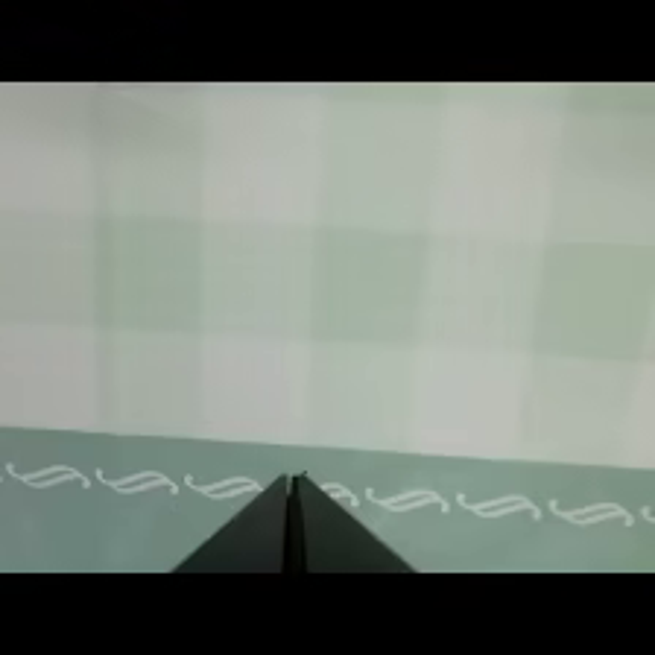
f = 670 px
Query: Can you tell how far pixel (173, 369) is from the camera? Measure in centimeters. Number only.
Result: 26.6
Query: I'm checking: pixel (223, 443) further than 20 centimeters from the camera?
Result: Yes
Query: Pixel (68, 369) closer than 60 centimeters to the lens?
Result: Yes
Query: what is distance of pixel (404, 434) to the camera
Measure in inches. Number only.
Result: 10.6
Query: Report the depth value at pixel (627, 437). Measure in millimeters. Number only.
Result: 265
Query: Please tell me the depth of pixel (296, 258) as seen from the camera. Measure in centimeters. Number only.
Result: 25.3
